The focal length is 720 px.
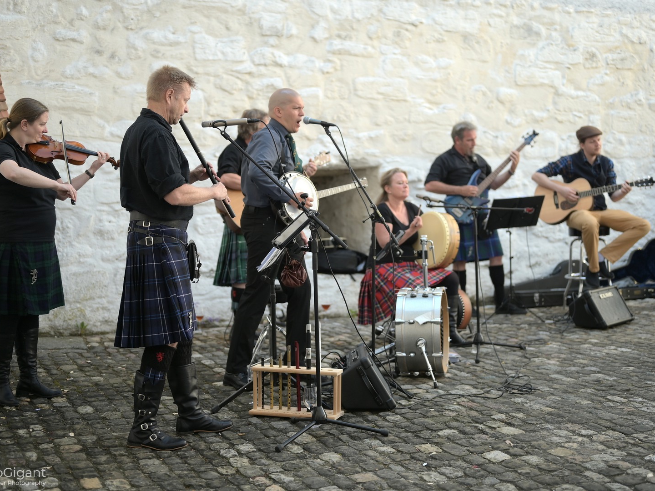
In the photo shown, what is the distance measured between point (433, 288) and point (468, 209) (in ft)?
5.35

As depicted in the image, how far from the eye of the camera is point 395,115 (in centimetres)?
773

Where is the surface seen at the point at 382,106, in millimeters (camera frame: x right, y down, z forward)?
(591, -1491, 7671)

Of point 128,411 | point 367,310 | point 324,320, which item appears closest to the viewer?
point 128,411

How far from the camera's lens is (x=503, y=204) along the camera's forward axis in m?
6.51

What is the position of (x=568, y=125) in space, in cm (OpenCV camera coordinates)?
(284, -142, 849)

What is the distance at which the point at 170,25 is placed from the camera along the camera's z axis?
22.1 ft

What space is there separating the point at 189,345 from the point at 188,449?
1.71ft

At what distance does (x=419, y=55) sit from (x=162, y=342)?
17.4ft

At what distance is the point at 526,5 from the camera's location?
27.0ft

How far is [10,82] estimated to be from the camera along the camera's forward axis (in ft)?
20.1

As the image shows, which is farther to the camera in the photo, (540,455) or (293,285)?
(293,285)

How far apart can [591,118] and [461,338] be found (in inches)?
152

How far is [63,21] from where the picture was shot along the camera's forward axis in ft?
20.7

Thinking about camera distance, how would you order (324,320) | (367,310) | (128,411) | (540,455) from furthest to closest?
1. (324,320)
2. (367,310)
3. (128,411)
4. (540,455)

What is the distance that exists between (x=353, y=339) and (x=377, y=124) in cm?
251

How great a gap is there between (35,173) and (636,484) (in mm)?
3594

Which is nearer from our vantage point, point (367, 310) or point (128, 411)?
point (128, 411)

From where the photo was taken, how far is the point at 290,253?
452cm

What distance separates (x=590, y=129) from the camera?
25.1 feet

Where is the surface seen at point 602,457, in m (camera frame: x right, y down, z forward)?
(1.32, 1.02, 3.44)

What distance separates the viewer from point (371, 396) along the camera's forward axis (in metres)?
4.26

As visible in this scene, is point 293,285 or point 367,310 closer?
point 293,285
